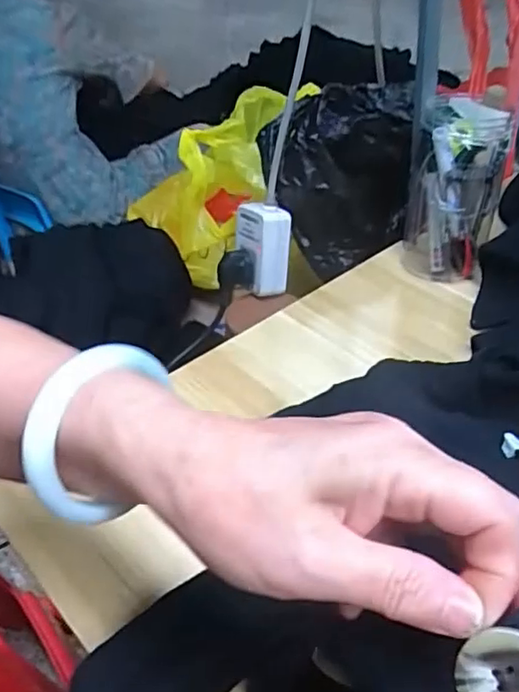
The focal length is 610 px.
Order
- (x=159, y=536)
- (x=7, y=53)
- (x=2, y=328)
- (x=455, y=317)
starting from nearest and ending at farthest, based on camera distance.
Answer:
(x=2, y=328) → (x=159, y=536) → (x=455, y=317) → (x=7, y=53)

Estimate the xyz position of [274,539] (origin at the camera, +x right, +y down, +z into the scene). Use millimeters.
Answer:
(4, 52, 159)

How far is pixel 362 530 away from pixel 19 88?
141.5cm

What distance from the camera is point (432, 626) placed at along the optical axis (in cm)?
16.3

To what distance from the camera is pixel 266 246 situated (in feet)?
2.137

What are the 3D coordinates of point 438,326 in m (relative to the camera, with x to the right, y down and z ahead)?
(0.170, -0.016, 0.571)

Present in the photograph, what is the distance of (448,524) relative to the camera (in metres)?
0.164

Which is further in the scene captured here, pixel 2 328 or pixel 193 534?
pixel 2 328

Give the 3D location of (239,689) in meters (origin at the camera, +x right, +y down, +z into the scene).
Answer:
(-0.011, 0.192, 0.320)

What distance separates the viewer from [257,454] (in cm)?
17.0

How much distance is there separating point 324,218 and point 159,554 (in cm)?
40.1

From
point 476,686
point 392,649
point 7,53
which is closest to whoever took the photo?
point 476,686

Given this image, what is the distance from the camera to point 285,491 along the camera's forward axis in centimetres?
16.1

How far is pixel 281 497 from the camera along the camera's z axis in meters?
0.161

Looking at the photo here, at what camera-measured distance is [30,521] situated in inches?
16.69

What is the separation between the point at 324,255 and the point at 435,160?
0.160m

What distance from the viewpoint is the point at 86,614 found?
36.8 centimetres

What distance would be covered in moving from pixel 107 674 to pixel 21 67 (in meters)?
1.357

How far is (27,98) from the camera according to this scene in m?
1.359

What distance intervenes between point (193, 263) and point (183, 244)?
27mm

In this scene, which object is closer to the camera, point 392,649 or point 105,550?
point 392,649

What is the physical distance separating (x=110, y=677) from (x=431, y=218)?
18.50 inches
